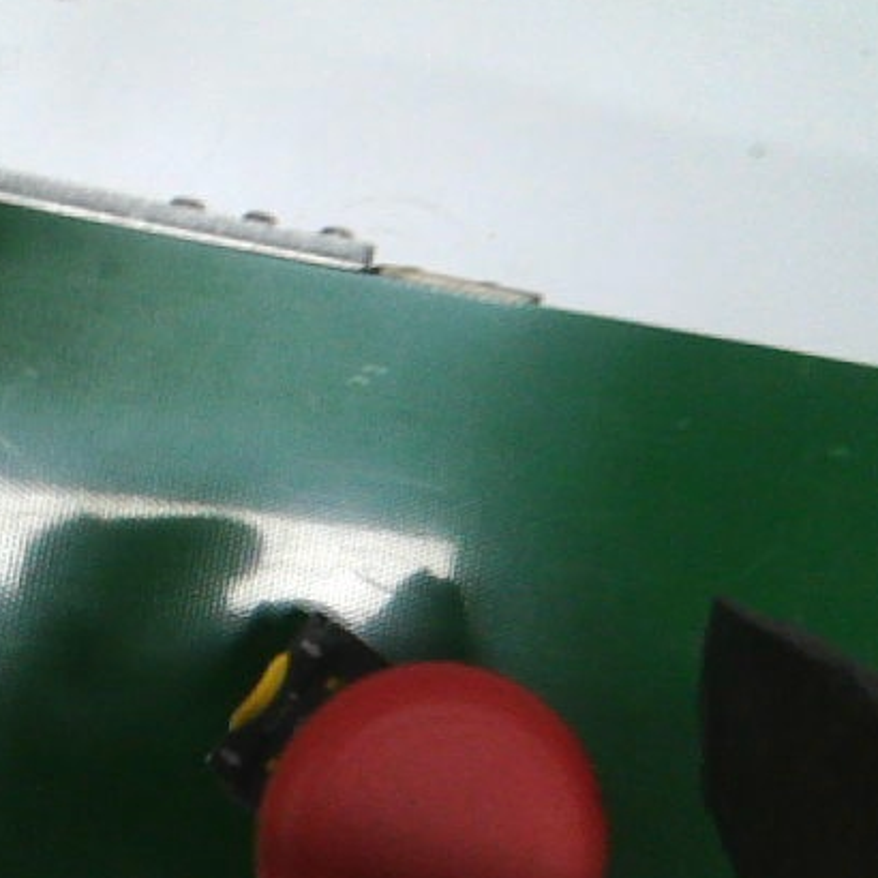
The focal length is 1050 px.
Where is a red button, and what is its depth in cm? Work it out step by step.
Position in the image: (435, 829)
Edges: (258, 838), (607, 838)
Apparent span = 607 - 258 = 349 px
Physical span ≈ 3.8 cm
Distance from the camera = focal length * physical span / apparent span = 1050 * 3.8 / 349 = 11.4 cm
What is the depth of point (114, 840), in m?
0.176
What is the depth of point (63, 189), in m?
0.182
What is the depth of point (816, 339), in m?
0.278
